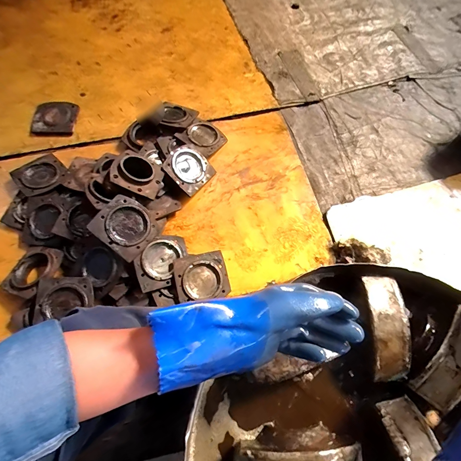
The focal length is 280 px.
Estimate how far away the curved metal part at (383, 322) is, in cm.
45.9
